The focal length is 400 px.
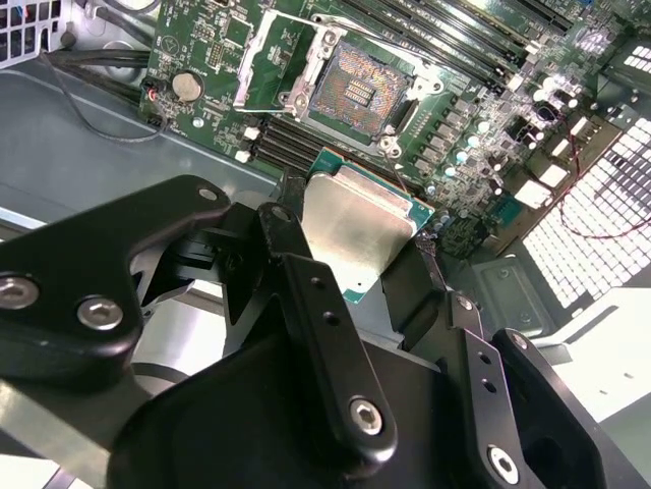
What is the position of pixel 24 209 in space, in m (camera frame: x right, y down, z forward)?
(-0.141, -0.016, 0.188)

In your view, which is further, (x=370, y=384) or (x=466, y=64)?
(x=466, y=64)

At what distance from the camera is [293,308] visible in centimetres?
8.1

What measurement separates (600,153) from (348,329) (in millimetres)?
281

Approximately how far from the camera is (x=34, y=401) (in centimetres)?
5.6

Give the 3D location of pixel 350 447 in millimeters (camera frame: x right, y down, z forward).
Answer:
(4, 30, 58)

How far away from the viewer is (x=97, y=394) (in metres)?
0.060

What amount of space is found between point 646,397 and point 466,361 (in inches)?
22.94

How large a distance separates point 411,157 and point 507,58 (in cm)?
9.2

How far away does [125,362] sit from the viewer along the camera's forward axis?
6.2 cm

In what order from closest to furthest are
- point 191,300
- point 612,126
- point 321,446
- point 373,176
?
point 321,446 → point 373,176 → point 612,126 → point 191,300

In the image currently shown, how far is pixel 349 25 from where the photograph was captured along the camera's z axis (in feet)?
0.861

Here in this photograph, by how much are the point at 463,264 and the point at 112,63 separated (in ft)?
1.031

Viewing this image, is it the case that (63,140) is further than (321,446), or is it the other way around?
(63,140)

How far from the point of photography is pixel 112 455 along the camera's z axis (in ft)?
0.177

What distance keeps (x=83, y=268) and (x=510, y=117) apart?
306mm

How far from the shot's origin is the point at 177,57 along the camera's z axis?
0.280 metres

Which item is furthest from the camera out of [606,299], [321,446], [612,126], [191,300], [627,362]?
[627,362]

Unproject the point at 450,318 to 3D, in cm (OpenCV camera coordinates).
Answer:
(3.5, 2.1, 11.1)

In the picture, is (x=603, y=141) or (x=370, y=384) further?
(x=603, y=141)

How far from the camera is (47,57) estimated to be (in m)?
0.276

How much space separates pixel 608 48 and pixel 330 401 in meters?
0.319

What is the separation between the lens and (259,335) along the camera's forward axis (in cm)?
9.3
